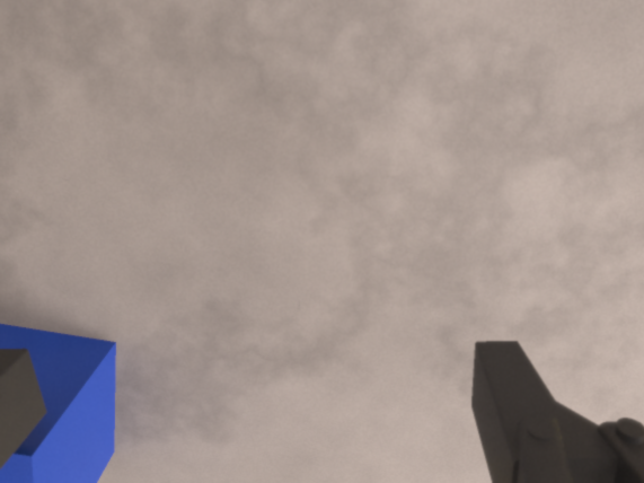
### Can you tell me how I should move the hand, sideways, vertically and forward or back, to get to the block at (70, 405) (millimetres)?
52 to the left; 18 down; 11 forward

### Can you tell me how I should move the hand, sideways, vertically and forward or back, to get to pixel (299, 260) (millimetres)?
7 to the right; 12 up; 37 forward

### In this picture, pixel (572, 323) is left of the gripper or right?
right

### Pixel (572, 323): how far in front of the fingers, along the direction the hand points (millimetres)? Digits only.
38

